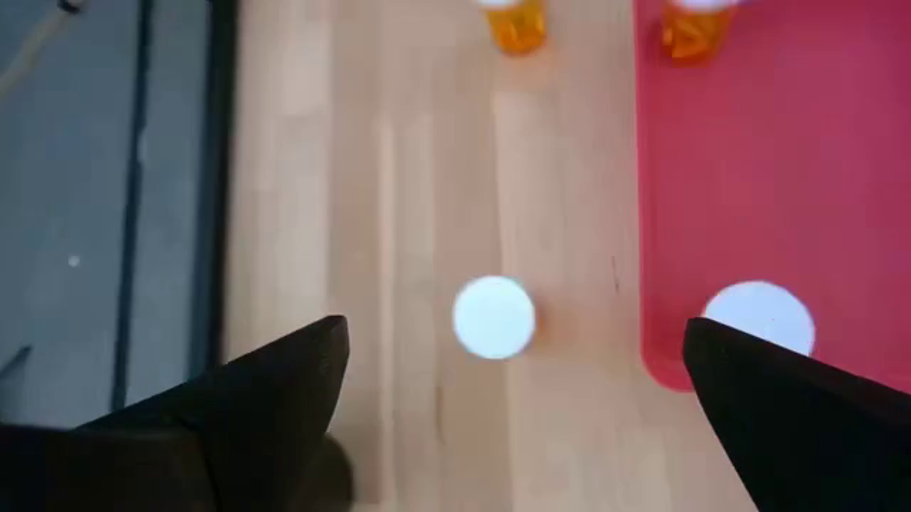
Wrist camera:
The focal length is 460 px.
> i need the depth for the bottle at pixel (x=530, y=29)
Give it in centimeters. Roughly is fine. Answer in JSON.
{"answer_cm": 32}
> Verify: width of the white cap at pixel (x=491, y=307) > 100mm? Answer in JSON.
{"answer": false}
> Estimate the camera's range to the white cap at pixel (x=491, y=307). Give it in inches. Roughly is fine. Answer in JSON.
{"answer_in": 10}
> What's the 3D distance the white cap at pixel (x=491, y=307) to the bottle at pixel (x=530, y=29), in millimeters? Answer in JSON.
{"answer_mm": 201}
